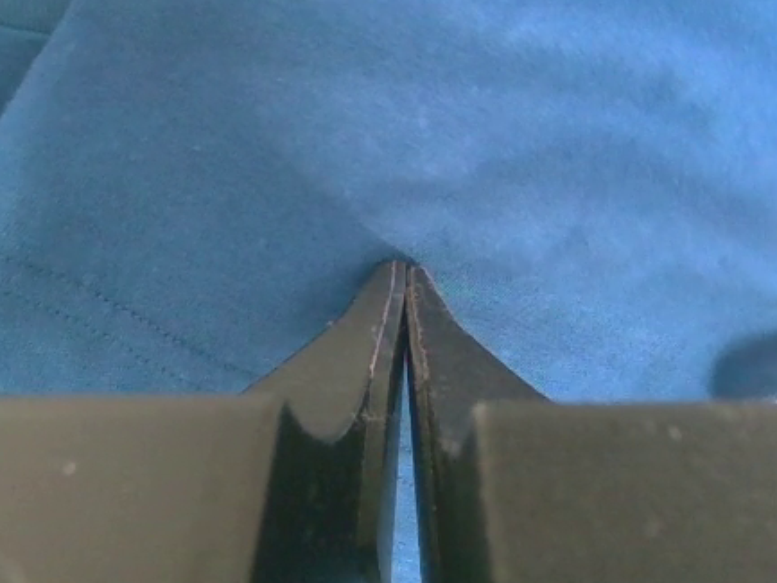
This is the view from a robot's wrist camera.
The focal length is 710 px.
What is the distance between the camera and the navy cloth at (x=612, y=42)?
approx. 13.1cm
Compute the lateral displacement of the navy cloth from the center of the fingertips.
4.0cm right
